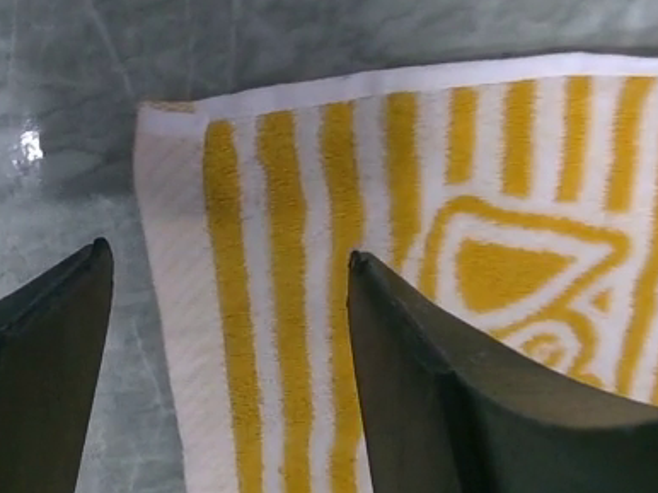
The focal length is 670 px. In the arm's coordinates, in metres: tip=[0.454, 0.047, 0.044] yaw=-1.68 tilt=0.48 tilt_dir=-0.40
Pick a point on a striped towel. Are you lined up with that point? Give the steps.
Striped towel: pixel (595, 208)
Where the gripper would land: (217, 209)
Offset right in the image ≈ 0.107 m
Offset up in the image ≈ -0.005 m
Image right, in the arm's axes = (cos(yaw), sin(yaw)) = (cos(-1.68), sin(-1.68)) = (-0.109, -0.994)
Image up, in the arm's axes = (-sin(yaw), cos(yaw)) = (0.994, -0.109)
Move = offset right * image right + offset up * image up = 0.107 * (-0.109, -0.994) + (-0.005) * (0.994, -0.109) = (-0.017, -0.106) m
Goal = tip + move = (0.454, 0.047) + (-0.017, -0.106) = (0.437, -0.059) m
Length of the move = sqrt((-0.017)^2 + (-0.106)^2) = 0.107 m
Lined up (within 0.02 m)? 0.107 >= 0.02, so no
